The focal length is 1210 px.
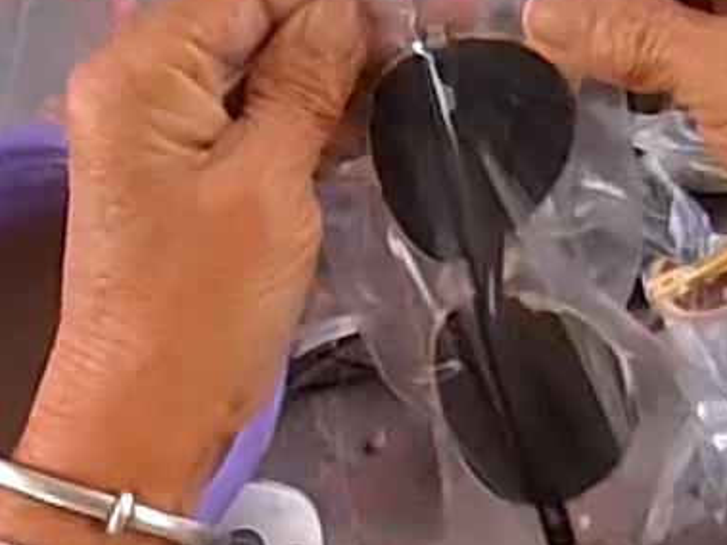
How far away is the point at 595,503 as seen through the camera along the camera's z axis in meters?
0.760

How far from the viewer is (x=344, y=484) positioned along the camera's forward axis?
0.781 meters

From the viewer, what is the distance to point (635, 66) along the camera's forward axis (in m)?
0.254

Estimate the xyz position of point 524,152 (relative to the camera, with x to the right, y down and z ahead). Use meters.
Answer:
(0.040, -0.029, 0.292)

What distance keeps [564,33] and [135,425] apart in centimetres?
12.5

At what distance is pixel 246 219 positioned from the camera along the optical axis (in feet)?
0.850

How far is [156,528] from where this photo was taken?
0.896 ft

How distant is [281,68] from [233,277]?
5.0 cm

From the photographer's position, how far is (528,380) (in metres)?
0.305

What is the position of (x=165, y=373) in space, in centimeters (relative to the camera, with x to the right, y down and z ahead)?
(-4.0, 2.1, 25.9)

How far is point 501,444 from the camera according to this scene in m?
0.316

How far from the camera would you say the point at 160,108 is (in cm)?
26.4

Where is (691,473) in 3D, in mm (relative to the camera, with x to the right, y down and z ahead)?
(190, 116, 688)

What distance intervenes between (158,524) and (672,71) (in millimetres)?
148

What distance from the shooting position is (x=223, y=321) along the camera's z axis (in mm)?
260
